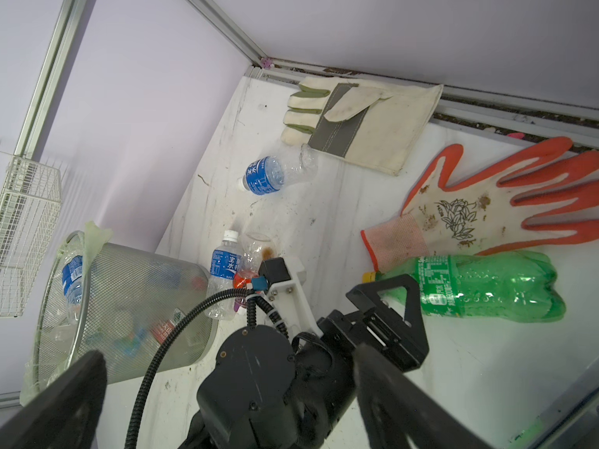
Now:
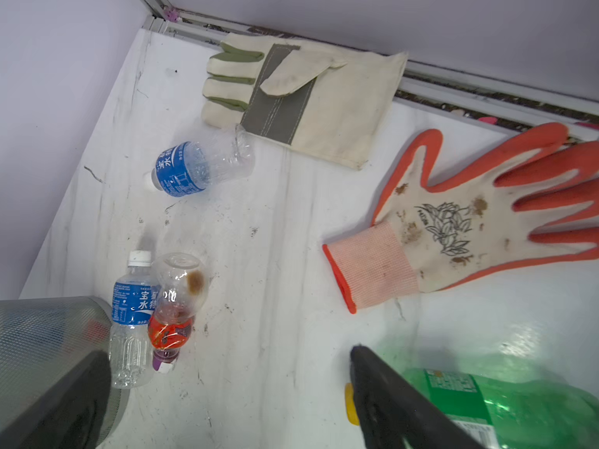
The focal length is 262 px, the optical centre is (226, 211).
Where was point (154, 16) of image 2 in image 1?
[253, 65]
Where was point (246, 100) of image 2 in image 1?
[314, 126]
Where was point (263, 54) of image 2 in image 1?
[329, 91]
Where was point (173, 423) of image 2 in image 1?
hidden
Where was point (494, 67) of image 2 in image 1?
[529, 91]
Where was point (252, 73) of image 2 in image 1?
[320, 105]
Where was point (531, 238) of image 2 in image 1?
[523, 226]
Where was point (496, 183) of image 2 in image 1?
[500, 184]
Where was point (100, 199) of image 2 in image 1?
[207, 197]
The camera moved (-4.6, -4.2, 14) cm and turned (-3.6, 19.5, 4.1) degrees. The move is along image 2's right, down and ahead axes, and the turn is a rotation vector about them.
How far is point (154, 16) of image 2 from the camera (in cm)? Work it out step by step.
Match in image 1: (253, 65)
Lens distortion: small, but non-square pixels can throw off triangulation
Estimated depth ≈ 53.0 cm
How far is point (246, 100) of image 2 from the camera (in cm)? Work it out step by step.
Match in image 1: (314, 126)
Lens distortion: small, but non-square pixels can throw off triangulation
Estimated depth ≈ 35.7 cm
